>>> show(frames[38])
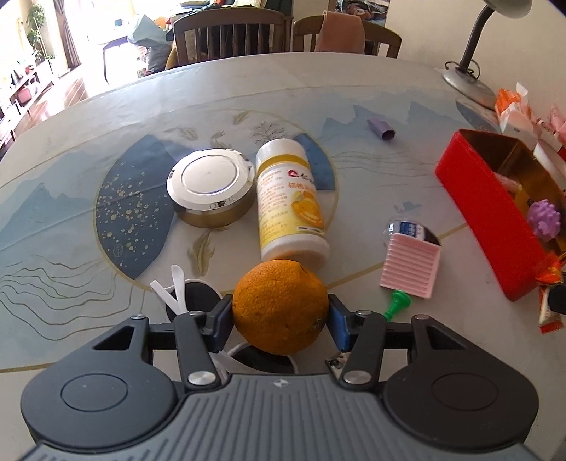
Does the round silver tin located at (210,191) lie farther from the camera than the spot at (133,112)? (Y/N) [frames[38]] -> N
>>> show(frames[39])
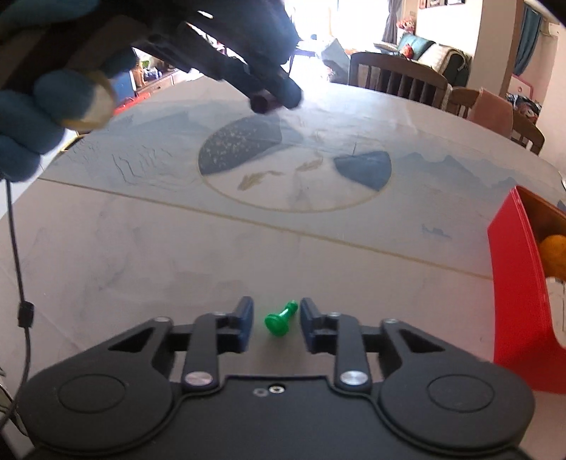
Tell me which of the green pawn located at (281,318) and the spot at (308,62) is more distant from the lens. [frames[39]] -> the spot at (308,62)
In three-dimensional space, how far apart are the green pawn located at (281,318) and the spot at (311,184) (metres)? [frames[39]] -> approx. 0.154 m
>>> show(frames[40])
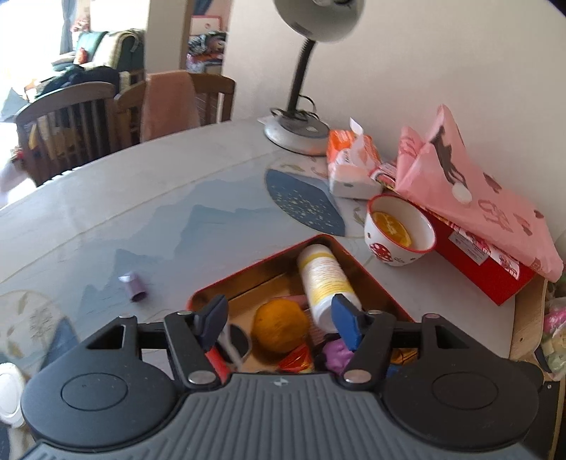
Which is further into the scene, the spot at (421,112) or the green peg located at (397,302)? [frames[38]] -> the spot at (421,112)
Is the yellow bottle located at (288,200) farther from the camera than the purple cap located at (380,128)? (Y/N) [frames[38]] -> N
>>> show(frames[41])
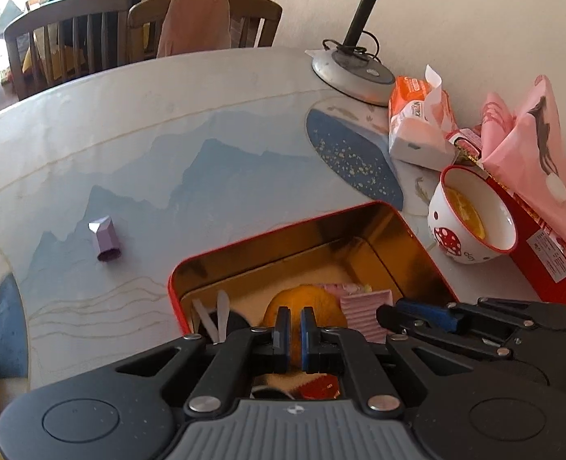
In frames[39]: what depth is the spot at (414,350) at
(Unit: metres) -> approx. 0.074 m
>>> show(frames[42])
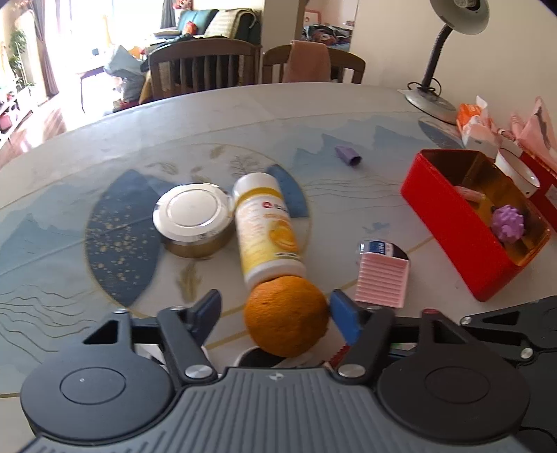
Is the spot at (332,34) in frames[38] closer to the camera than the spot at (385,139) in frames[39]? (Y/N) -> N
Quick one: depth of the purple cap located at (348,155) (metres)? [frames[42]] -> approx. 0.323 m
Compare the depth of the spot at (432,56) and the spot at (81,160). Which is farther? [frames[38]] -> the spot at (432,56)
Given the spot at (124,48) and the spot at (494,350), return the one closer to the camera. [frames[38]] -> the spot at (494,350)
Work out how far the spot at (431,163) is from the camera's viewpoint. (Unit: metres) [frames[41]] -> approx. 0.374 m
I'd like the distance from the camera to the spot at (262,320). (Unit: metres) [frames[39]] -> approx. 0.166 m
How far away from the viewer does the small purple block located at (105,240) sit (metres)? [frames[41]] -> approx. 0.210 m
